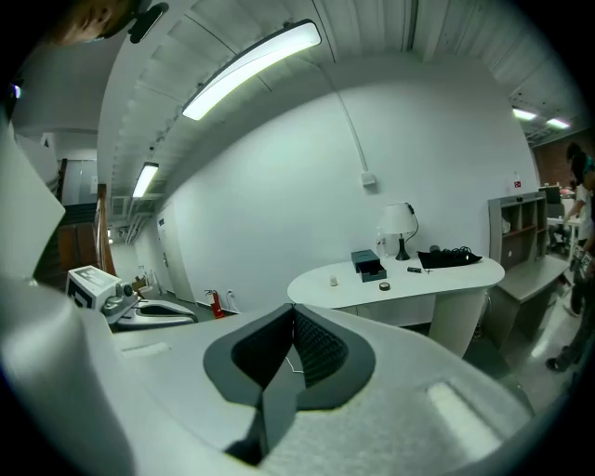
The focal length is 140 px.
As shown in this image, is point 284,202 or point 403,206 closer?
point 403,206

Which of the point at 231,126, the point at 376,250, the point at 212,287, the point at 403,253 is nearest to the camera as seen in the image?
the point at 403,253

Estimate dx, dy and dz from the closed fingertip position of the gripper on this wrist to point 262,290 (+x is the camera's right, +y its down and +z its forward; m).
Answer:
(-0.355, 0.556, 1.355)

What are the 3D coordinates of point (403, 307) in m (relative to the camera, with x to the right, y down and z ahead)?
(0.889, 0.599, 0.923)

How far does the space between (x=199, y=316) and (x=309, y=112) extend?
10.340 ft

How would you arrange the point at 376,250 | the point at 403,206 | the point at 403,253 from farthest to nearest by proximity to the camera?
the point at 376,250
the point at 403,253
the point at 403,206

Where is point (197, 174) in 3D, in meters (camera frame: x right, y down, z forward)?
(-1.403, -0.870, 1.682)

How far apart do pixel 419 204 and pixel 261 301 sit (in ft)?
5.722

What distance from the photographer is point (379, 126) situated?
80.4cm

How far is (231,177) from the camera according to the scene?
1.419 meters

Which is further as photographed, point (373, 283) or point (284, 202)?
point (284, 202)

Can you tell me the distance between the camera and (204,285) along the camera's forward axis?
1989mm

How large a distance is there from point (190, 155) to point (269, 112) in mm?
1532

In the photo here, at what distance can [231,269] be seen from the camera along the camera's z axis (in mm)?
1613

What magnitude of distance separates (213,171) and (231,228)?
0.787 meters

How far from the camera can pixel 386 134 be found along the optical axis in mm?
798

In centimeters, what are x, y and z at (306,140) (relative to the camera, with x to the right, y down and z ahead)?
(8.9, -78.7, 104.5)

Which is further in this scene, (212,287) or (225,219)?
(212,287)

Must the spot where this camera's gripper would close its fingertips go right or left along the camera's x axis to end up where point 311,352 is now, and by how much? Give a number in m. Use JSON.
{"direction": "right", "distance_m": 0.017}

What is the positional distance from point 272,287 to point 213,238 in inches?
39.99

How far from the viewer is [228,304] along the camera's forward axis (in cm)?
178.8

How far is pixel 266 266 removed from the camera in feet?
4.550

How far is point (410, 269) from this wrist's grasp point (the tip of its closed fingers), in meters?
0.811

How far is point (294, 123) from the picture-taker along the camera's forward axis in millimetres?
1055

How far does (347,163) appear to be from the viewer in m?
0.953

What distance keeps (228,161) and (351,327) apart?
180.5 cm

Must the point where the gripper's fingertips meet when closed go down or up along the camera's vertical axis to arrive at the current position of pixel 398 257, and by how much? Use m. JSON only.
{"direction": "down", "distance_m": 0.094}
